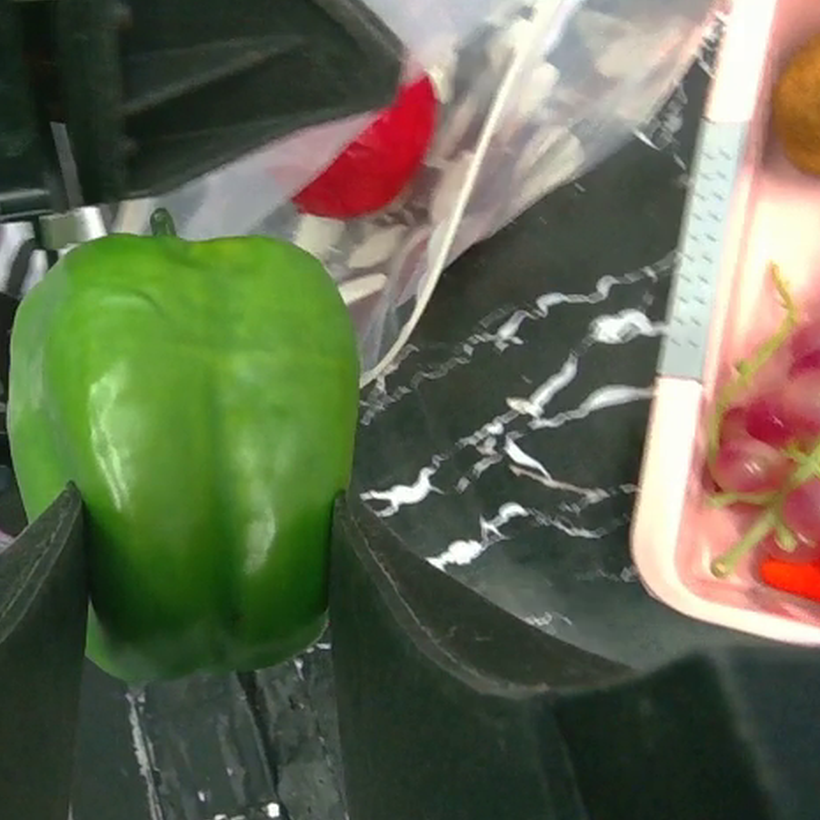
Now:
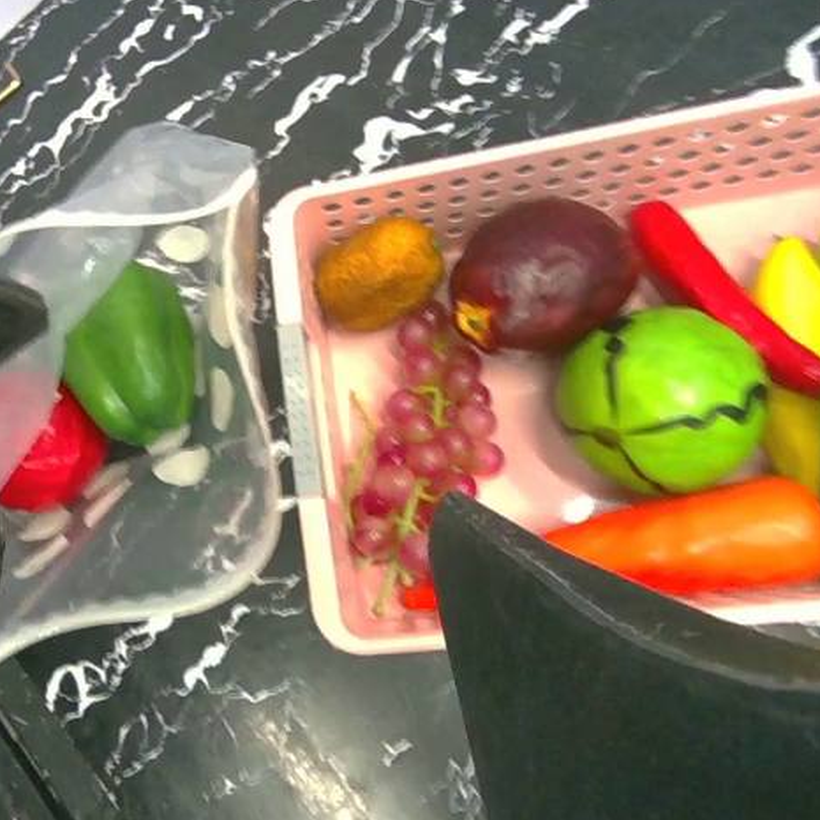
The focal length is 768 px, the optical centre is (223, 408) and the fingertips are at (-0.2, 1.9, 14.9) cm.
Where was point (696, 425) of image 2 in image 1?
out of view
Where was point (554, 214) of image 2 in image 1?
out of view
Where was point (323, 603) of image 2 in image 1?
[656, 532]
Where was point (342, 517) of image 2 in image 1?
[708, 427]
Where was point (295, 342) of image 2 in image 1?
[728, 153]
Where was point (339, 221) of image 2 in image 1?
out of view
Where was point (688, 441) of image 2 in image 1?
out of view
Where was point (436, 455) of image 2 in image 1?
out of view
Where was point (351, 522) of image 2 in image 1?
[716, 440]
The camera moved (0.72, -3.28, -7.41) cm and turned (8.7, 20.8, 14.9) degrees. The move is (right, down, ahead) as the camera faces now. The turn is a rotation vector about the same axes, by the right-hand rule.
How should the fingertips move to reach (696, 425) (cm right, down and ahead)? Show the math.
Match in image 1: out of view, so can't triangulate
Depth: about 29.8 cm
Right of the camera: about 18.6 cm
Down from the camera: about 0.7 cm
Offset = (right, down, depth) - fingertips = (18.6, 0.7, 29.8) - (-0.2, 1.9, 14.9) = (18.8, -1.2, 14.9) cm
Would the fingertips close on that exact spot? no
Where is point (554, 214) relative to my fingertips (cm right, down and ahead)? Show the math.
Match in image 1: out of view, so can't triangulate
Depth: about 34.0 cm
Right of the camera: about 14.8 cm
Down from the camera: about -8.7 cm
Offset = (right, down, depth) - fingertips = (14.8, -8.7, 34.0) - (-0.2, 1.9, 14.9) = (15.0, -10.6, 19.1) cm
Would the fingertips close on that exact spot? no
